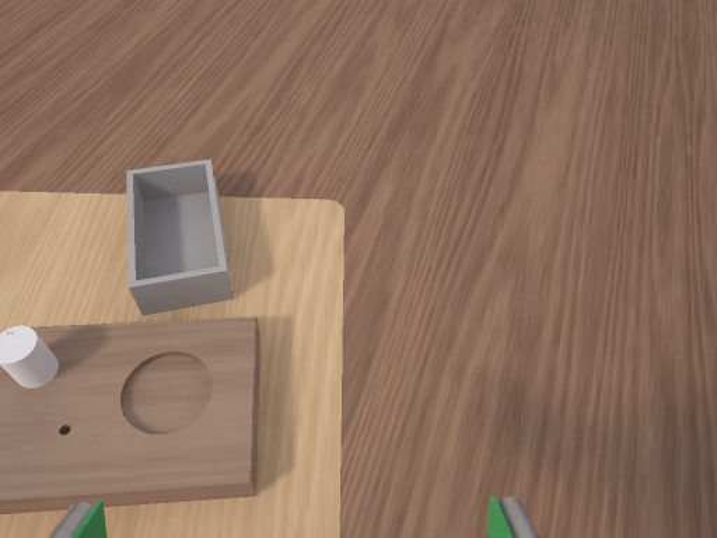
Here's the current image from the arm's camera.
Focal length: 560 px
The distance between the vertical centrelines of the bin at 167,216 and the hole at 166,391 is 93 millimeters.
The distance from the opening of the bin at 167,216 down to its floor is 21 millimeters.
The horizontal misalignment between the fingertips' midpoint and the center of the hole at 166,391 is 100 millimeters.
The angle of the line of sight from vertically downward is 37°.
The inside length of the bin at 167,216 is 73 millimeters.
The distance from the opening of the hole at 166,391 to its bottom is 4 millimeters.
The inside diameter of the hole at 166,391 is 38 millimeters.
